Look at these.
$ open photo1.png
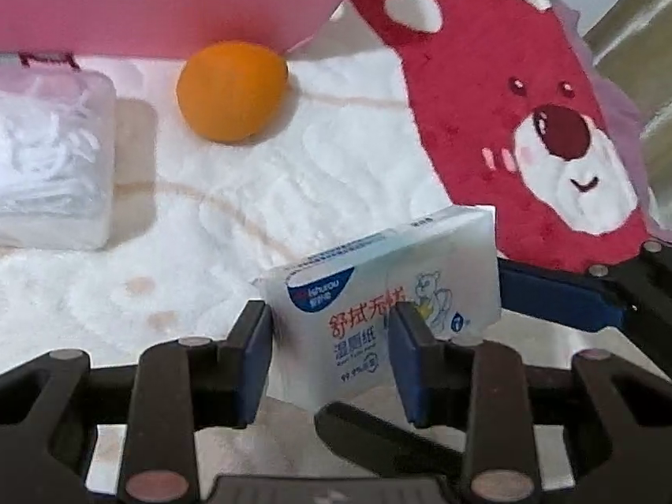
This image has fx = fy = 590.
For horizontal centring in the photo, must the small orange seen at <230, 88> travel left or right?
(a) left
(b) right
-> (b) right
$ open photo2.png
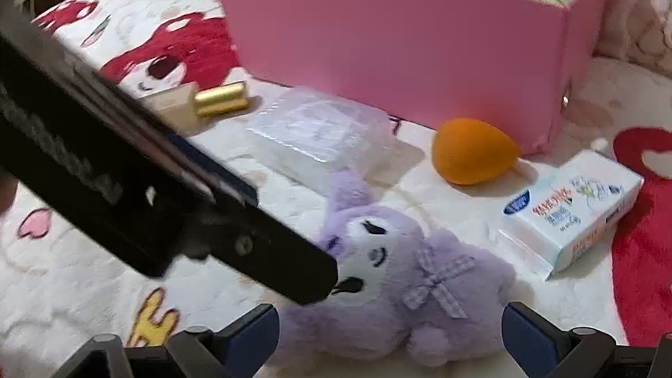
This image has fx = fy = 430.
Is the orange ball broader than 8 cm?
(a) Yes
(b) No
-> (b) No
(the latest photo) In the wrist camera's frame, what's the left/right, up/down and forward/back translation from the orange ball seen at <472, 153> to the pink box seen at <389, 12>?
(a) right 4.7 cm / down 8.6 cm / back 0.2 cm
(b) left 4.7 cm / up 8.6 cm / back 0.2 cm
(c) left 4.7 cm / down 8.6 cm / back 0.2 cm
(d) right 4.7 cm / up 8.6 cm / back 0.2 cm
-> (b) left 4.7 cm / up 8.6 cm / back 0.2 cm
